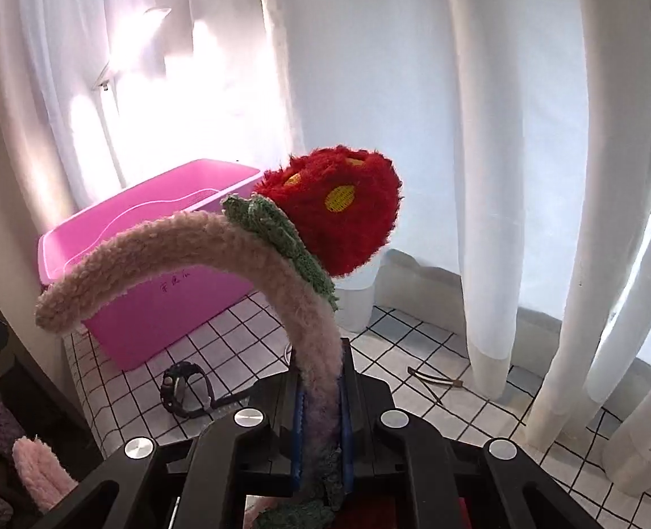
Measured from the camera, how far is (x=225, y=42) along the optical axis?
1.434 ft

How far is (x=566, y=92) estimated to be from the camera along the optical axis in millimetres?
219

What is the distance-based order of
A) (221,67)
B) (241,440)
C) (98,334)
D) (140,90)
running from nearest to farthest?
(241,440) < (98,334) < (221,67) < (140,90)

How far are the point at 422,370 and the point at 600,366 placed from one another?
213mm

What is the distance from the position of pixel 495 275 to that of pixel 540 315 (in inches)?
4.65

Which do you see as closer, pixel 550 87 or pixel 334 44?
pixel 550 87

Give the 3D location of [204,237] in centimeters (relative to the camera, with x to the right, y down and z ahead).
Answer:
(-2.9, -0.6, 8.0)

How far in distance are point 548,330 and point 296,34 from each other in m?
0.41

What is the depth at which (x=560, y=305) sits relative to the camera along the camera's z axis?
31.0 cm

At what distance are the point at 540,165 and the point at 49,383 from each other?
117.5 cm

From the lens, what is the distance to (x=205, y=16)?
41.0 centimetres

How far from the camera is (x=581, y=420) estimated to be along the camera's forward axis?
0.866 feet

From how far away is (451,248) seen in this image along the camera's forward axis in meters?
0.40

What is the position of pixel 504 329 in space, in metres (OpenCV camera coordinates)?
(0.170, 0.061, 0.296)

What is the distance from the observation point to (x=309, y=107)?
0.33 m

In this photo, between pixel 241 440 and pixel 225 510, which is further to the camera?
pixel 241 440

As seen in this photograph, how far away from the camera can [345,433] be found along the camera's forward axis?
74mm

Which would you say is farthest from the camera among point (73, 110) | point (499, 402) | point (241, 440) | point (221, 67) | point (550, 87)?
point (73, 110)

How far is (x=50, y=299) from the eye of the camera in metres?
0.07

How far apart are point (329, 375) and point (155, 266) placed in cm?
5.5

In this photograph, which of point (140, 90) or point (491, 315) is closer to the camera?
point (491, 315)

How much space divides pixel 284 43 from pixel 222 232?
0.996ft

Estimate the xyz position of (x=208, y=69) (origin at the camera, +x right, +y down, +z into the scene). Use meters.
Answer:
(-0.188, -0.318, 0.483)
